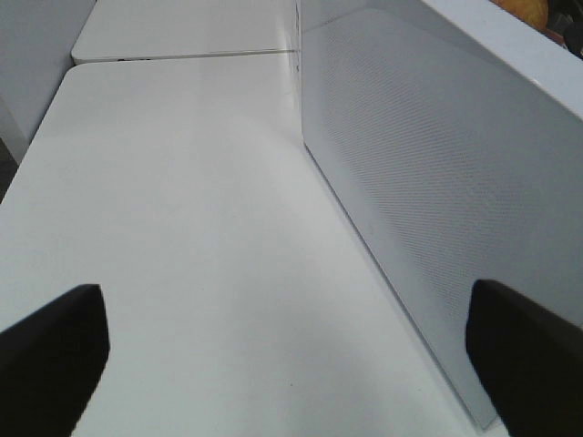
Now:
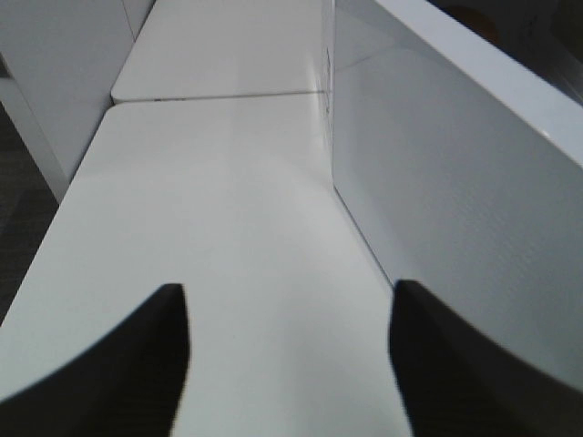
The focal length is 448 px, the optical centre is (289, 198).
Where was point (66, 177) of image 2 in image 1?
[25, 139]
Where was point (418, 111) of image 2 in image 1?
[383, 54]
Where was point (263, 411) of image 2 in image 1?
[234, 363]
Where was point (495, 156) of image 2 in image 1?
[457, 91]
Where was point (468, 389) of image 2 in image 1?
on the gripper
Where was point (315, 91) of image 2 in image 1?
[285, 50]
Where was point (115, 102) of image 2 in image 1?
[76, 62]
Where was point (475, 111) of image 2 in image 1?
[438, 46]
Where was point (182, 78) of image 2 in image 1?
[147, 37]
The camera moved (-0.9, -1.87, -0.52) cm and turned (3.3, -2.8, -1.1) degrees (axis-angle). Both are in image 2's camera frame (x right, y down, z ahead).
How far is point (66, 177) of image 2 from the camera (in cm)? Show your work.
Match in image 1: (25, 139)
Lens distortion: small
With the camera's turn undone = (25, 139) rotated by (-3.3, 2.8, 1.1) degrees = (56, 162)
Parallax in y = 162 - 177 = -15 px
Pixels from centre = 162 - 198 = -36 px
Depth = (focal length · move down - pixels from centre · move ahead) / parallax = (448 · (-1.87) - (-36) · (-0.52)) / (-15) = (-837.76 - 18.72) / (-15) = -856.48 / (-15) = 57.1 cm
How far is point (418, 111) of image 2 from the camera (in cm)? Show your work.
Match in image 1: (383, 54)
Lens distortion: small
With the camera's turn undone = (383, 54) rotated by (-3.3, 2.8, 1.1) degrees = (407, 83)
Parallax in y = 83 - 111 = -28 px
Pixels from centre = 83 - 198 = -115 px
Depth = (focal length · move down - pixels from centre · move ahead) / parallax = (448 · (-1.87) - (-115) · (-0.52)) / (-28) = (-837.76 - 59.8) / (-28) = -897.56 / (-28) = 32.1 cm
